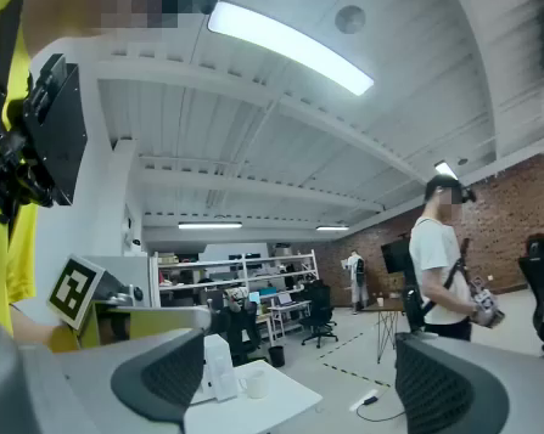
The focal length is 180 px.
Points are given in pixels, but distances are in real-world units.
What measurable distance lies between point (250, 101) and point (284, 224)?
3650 millimetres

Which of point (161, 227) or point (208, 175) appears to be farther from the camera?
point (161, 227)

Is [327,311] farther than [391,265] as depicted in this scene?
No

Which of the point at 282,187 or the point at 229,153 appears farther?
the point at 282,187

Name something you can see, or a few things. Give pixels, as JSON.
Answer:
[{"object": "table", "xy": [252, 417]}]

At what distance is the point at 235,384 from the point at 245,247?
4836 mm

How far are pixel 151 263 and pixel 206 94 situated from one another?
1.512 metres

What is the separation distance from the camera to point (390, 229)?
14.412 feet

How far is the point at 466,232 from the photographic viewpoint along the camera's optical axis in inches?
106.59

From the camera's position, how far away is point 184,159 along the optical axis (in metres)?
2.304

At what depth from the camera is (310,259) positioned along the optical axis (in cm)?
499.2

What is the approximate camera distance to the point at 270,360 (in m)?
2.403

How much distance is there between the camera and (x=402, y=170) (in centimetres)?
265.5

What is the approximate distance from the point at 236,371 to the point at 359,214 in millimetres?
5110

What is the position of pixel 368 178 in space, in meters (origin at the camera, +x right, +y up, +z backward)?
(1.841, 0.804, -3.313)

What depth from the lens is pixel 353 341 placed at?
98.15 inches

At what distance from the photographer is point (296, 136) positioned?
7.368 feet

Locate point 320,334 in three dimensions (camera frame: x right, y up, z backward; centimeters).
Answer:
(84.3, -211.2, -281.8)
